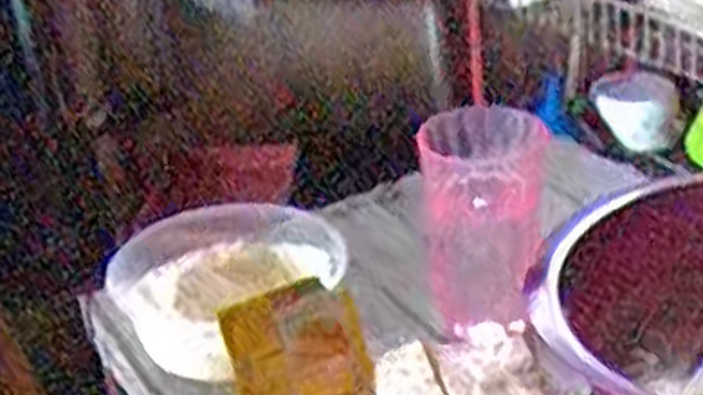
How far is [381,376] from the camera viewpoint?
58.3cm

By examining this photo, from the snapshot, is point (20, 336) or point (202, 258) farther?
point (20, 336)

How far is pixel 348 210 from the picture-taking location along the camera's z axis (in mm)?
768

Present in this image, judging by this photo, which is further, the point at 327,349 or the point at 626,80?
the point at 626,80

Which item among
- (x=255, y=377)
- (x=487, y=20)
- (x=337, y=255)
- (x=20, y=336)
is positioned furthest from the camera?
(x=487, y=20)

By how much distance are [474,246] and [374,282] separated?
3.69 inches

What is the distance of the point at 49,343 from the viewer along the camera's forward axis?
4.524ft

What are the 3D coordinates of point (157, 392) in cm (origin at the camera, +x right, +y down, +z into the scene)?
(-11.0, 11.0, 60.5)

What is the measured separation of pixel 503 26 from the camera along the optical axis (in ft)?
6.049

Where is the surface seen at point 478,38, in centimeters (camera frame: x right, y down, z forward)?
(22.3, -27.8, 187.6)

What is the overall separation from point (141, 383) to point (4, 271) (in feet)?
2.484

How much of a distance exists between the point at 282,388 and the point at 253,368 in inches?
0.77

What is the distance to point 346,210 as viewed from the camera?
766 mm

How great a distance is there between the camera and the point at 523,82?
190.2 centimetres

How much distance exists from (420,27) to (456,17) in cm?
6.6

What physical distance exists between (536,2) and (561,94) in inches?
10.50

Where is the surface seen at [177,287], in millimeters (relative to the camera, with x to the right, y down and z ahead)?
(-107, 55, 656)

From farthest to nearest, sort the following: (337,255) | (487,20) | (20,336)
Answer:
(487,20)
(20,336)
(337,255)

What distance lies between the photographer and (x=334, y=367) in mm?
596

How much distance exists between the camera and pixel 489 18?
185.3cm

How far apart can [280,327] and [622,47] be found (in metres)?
1.430

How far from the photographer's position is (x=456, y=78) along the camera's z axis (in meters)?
1.953
